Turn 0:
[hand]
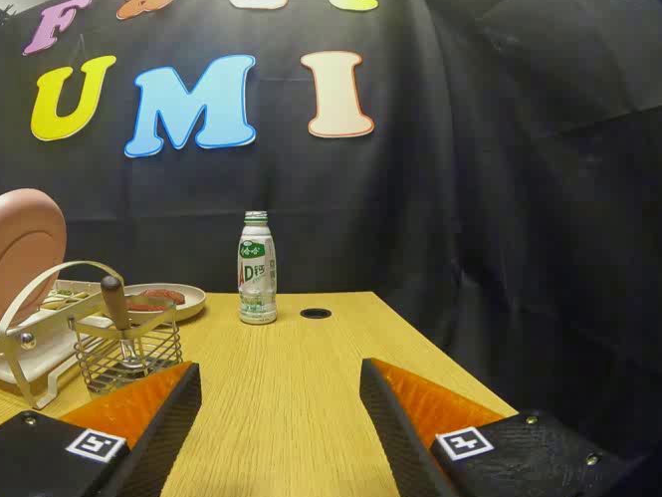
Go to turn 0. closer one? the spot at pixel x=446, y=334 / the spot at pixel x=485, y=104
The spot at pixel x=485, y=104
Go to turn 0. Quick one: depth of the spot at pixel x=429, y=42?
75.8 cm
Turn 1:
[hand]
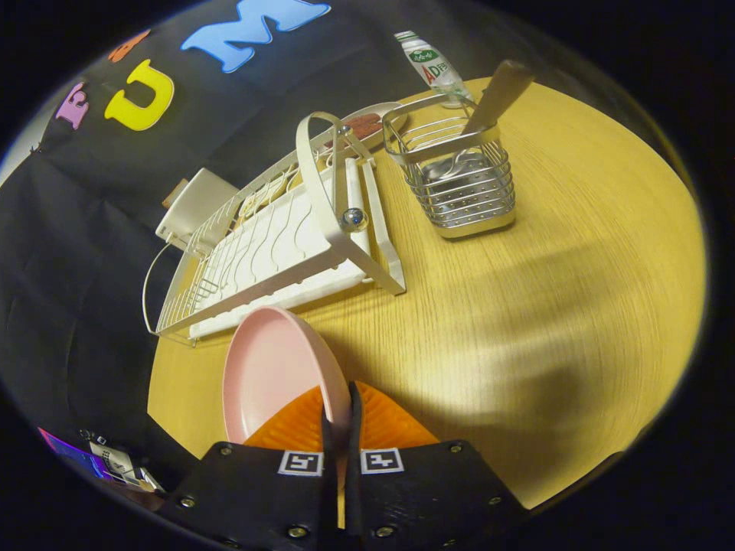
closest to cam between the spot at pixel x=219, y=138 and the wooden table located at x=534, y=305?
The wooden table located at x=534, y=305
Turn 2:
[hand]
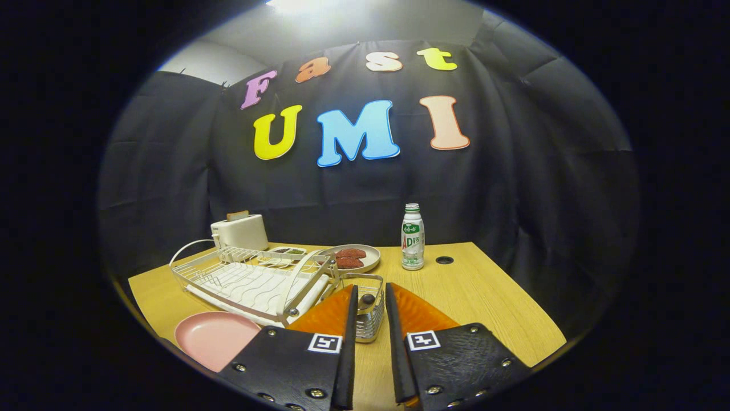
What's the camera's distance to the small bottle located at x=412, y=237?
45.0 cm
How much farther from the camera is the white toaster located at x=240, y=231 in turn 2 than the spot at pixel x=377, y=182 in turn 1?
25.8 cm
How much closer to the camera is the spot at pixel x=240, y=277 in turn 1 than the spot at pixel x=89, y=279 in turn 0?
31.3 cm
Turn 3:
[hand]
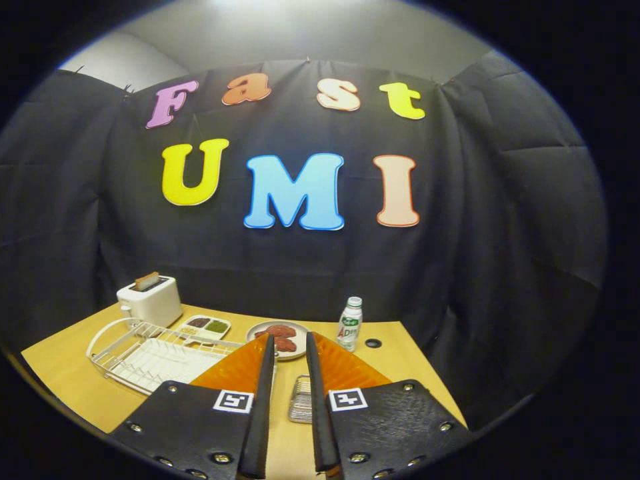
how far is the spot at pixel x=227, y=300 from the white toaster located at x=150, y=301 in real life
32.0 cm
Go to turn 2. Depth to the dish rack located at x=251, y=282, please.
38.2 cm
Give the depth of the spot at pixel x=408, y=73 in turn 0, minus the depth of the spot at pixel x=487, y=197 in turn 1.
60.4 cm
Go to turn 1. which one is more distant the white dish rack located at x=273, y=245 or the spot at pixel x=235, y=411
The white dish rack located at x=273, y=245
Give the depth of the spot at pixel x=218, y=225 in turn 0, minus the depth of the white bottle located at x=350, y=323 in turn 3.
18.7 cm
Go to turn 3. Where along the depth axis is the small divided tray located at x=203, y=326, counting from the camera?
57.6 cm
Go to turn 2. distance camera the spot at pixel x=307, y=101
72.3 cm
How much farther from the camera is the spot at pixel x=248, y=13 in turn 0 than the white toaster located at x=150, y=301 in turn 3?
20.5 cm
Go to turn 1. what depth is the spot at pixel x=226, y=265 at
41.6 cm
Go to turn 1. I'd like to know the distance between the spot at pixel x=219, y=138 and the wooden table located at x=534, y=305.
81.7 cm
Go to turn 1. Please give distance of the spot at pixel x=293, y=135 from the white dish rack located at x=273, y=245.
45.2 cm
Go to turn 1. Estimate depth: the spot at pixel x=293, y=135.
56.1 cm
